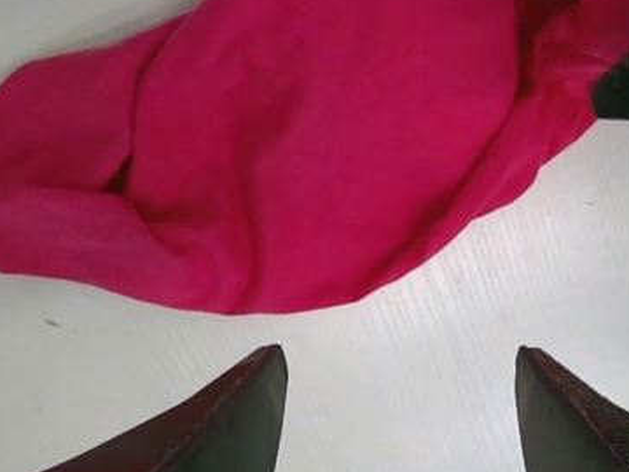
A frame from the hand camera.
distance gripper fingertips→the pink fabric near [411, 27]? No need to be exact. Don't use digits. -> twenty-two centimetres
